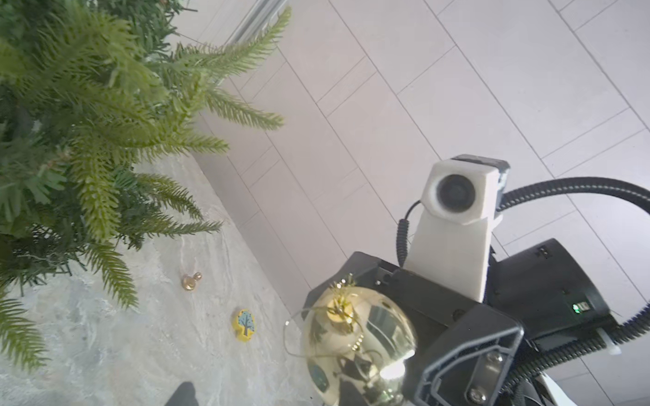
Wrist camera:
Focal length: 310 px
range to the point at x=407, y=358	6 inches.
depth of the point at x=565, y=240	25 inches.
the point at x=24, y=79 depth estimate	5 inches.
the point at x=16, y=190 distance from viewpoint	5 inches.
camera-to-point at x=304, y=165 distance	28 inches.
measured depth of the point at x=5, y=52	4 inches.
